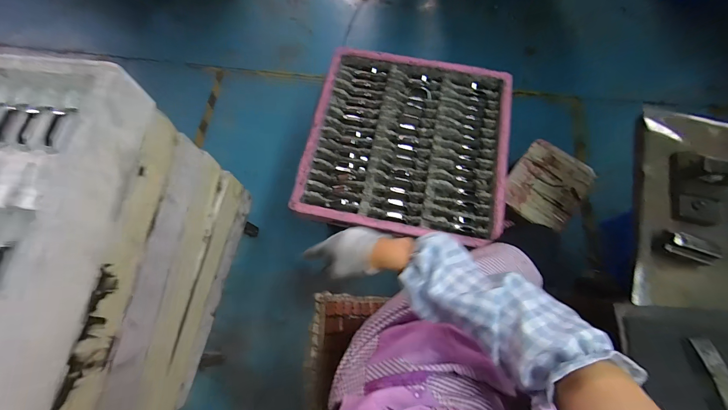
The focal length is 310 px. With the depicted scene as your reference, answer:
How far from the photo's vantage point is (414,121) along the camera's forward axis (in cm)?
99.1

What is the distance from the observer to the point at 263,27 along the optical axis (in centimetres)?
209.6

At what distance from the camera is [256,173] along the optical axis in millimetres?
1457

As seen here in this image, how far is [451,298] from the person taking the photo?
34.6 centimetres

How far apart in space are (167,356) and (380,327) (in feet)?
1.39

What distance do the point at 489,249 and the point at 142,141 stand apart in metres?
0.63

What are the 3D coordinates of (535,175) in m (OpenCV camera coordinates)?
(0.570, -0.098, 1.038)

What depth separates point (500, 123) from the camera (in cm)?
91.3

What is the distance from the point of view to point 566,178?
103.1 cm

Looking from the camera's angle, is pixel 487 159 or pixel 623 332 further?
pixel 487 159

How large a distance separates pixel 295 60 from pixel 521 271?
2072 mm

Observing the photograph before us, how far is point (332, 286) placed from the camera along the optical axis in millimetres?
1323

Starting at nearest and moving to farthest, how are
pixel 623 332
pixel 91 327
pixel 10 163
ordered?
pixel 10 163 < pixel 91 327 < pixel 623 332

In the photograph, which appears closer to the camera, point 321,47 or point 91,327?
point 91,327

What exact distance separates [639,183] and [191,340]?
38.16 inches

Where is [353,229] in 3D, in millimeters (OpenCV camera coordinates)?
(-16, 38, 484)

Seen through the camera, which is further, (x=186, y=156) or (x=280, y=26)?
(x=280, y=26)

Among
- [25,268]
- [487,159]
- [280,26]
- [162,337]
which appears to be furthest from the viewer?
[280,26]

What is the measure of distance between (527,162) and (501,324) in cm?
85.5

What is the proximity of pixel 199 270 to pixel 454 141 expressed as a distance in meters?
0.75

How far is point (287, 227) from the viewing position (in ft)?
4.57

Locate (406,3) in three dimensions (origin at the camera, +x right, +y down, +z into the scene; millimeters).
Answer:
(303, -1448, 2247)

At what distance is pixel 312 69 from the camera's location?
2.16 m
